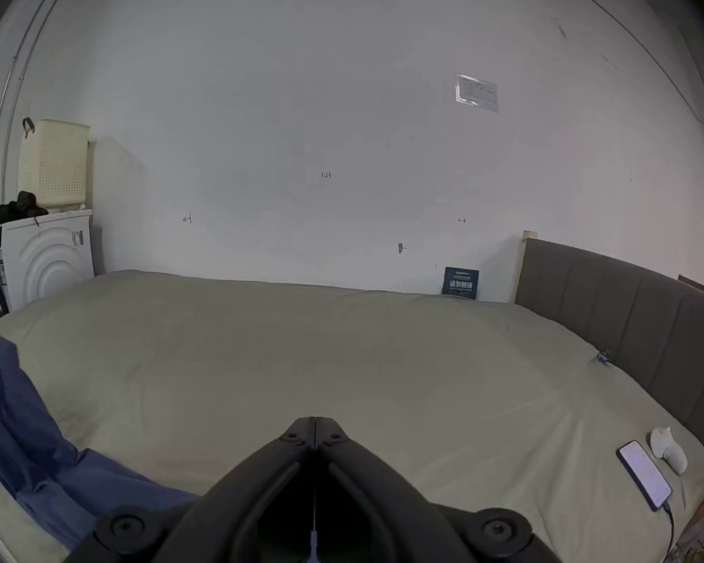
**Question:** What is the depth value of point <159, 459> (centimeters)? Round it.
**Answer:** 22 cm

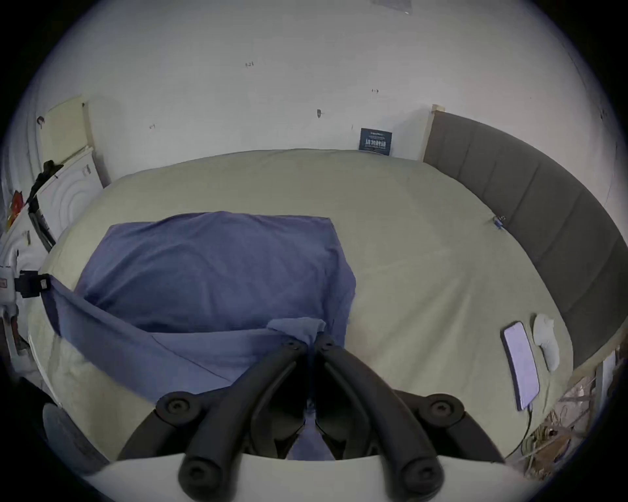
**Question:** What is the depth value of point <353, 112> (centimeters)? Round it.
**Answer:** 73 cm

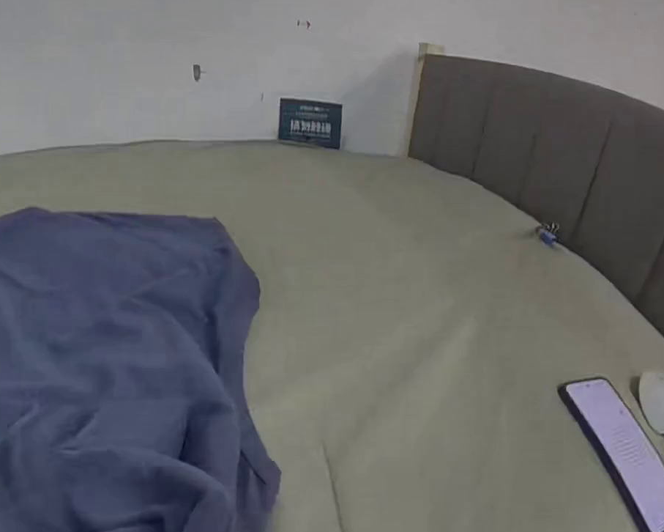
**Question:** What is the depth value of point <133, 79> (centimeters)? Round it.
**Answer:** 94 cm

